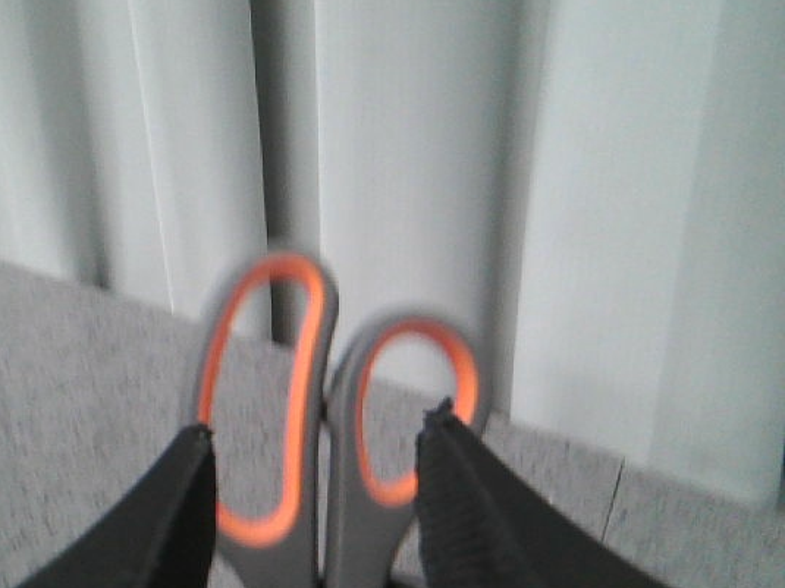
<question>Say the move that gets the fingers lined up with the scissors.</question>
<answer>Left by 1.1 cm; down by 4.6 cm.</answer>
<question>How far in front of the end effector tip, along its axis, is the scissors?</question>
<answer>About 3.5 cm.</answer>
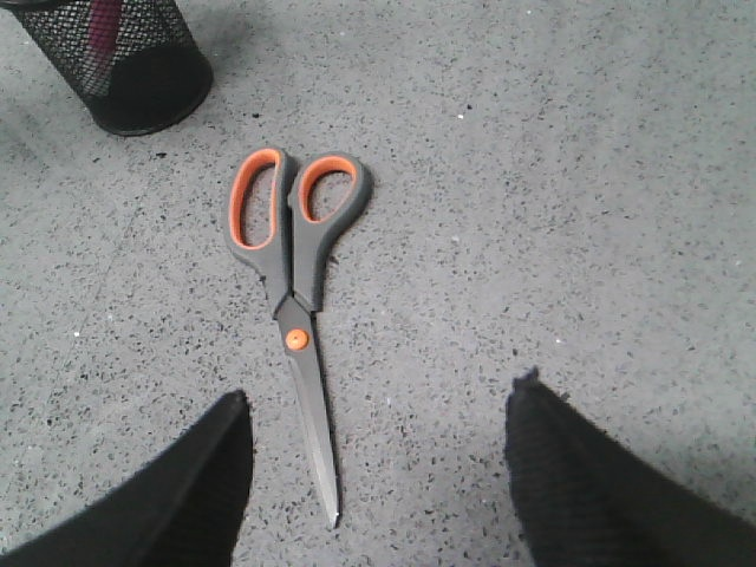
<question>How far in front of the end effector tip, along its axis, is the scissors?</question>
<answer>About 17.5 cm.</answer>
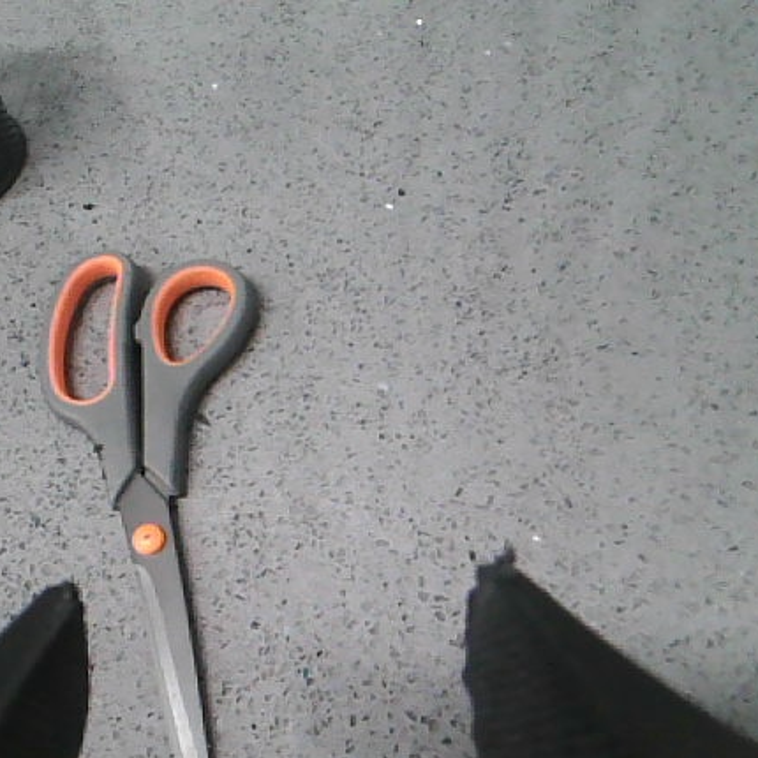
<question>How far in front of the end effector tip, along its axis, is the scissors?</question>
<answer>About 17.2 cm.</answer>
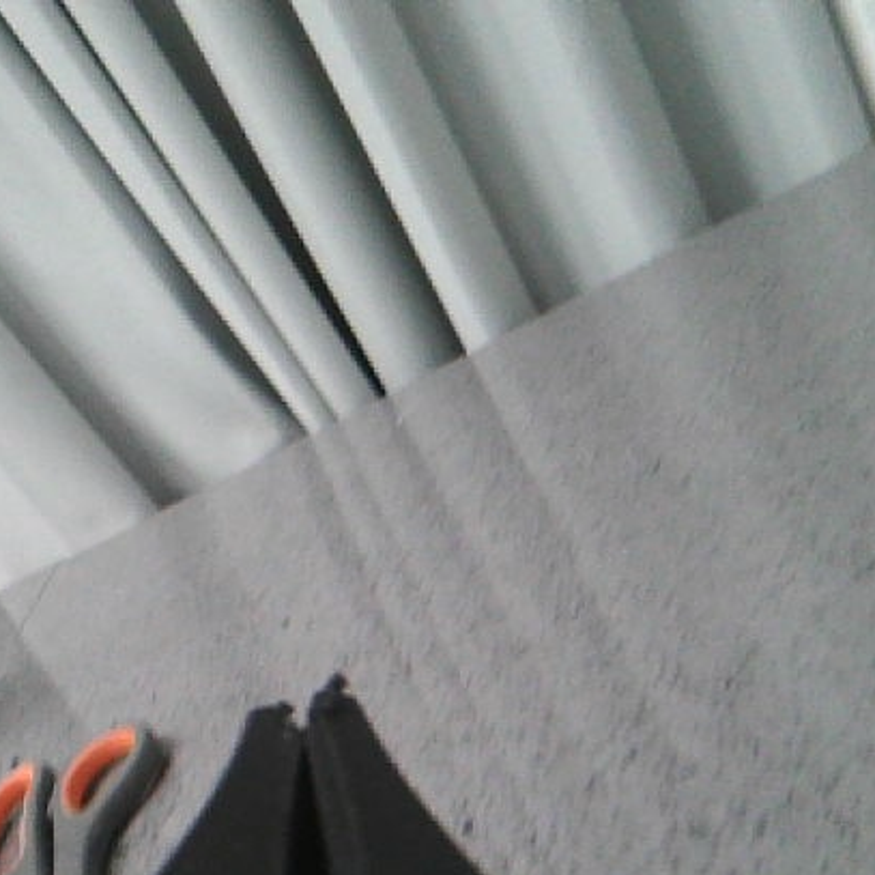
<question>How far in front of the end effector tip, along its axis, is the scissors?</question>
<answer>About 19.2 cm.</answer>
